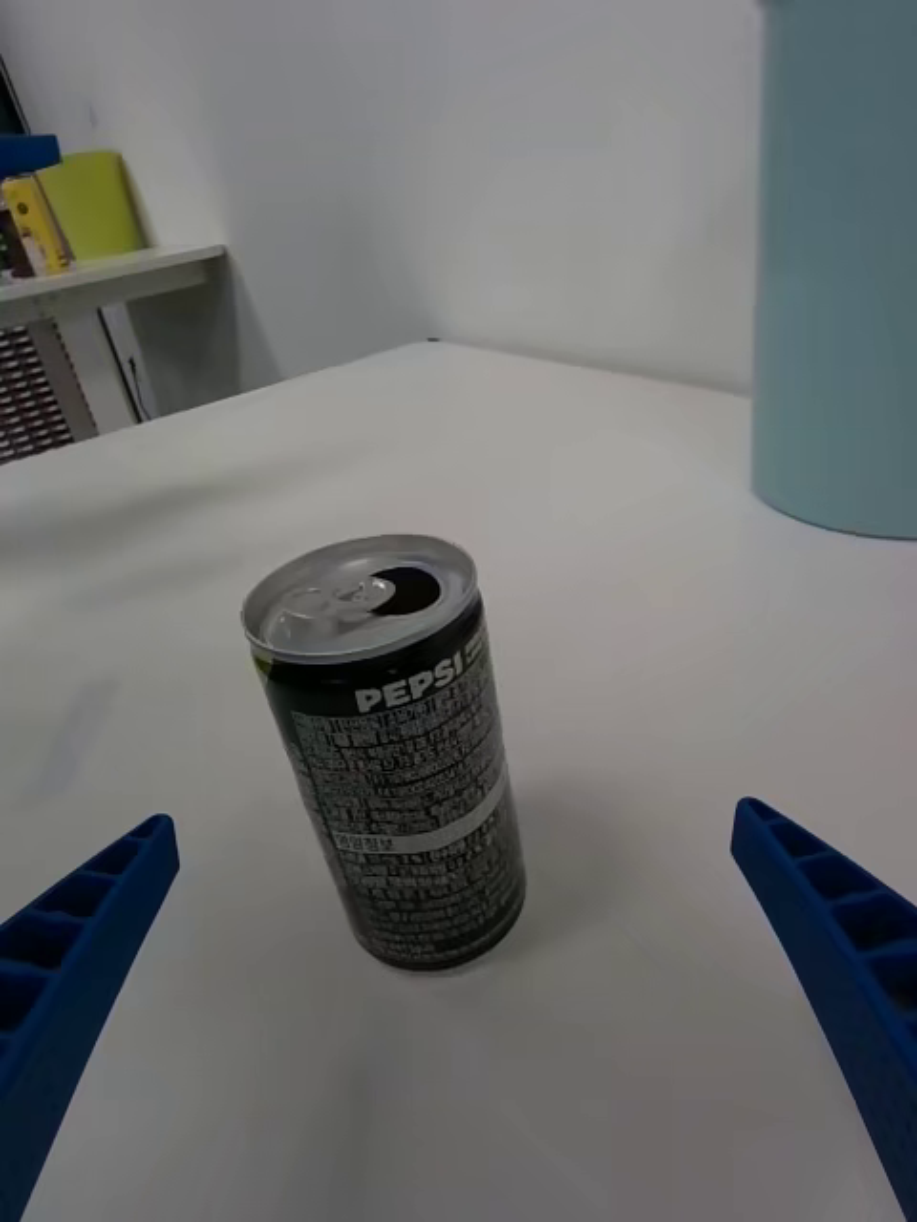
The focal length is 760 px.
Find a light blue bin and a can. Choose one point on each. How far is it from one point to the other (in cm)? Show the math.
Light blue bin: at (835, 346), depth ≈ 32.7 cm
Can: at (383, 694), depth ≈ 14.7 cm
Gap in the image plane ≈ 22.7 cm
Depth gap = 32.7 - 14.7 = 18.0 cm
Total distance = sqrt(gap in the image plane^2 + depth gap^2) = sqrt(22.7^2 + 18.0^2) = 29.0 cm
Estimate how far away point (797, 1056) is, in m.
0.17
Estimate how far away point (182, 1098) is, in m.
0.18
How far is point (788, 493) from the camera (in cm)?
38.3
